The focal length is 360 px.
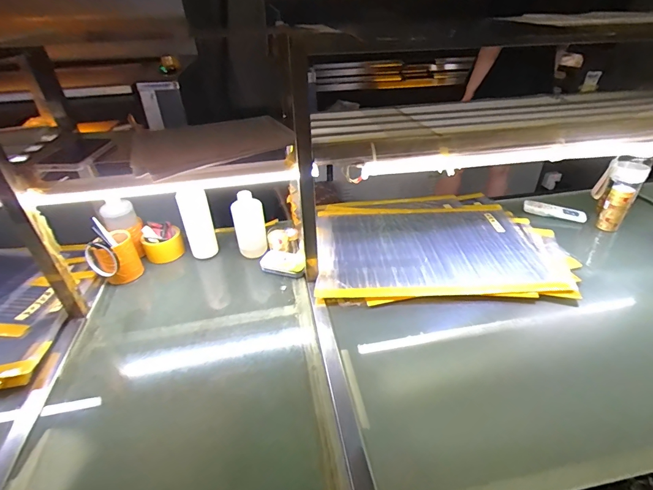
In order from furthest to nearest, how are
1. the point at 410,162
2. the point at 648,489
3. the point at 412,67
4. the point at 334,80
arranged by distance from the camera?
1. the point at 412,67
2. the point at 334,80
3. the point at 410,162
4. the point at 648,489

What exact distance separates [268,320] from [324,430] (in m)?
0.254

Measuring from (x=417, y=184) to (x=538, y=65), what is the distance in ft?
2.393

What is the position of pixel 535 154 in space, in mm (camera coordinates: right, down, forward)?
(435, -189, 752)

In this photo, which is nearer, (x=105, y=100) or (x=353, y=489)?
(x=353, y=489)

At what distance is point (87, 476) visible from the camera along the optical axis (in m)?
0.500

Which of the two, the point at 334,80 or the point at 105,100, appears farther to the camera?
the point at 334,80

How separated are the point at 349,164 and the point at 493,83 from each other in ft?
3.864

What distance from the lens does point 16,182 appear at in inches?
21.25

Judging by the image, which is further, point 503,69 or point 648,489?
point 503,69

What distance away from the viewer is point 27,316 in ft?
2.200

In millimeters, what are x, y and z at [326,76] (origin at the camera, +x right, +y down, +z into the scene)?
(1, -822, 1764)

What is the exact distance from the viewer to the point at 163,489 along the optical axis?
0.488 m

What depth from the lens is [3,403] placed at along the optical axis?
563 millimetres

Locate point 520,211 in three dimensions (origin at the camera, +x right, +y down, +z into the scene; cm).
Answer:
(56.9, -9.8, 105.6)

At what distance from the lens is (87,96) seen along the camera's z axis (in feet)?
3.262

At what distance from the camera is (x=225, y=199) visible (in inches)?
34.98

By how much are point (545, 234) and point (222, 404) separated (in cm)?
88.2

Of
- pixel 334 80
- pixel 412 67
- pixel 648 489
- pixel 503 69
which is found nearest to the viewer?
pixel 648 489

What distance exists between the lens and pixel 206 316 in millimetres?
735

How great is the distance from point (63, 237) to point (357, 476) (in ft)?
2.479

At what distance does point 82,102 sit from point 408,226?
0.981 metres

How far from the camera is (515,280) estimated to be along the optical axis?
0.821m
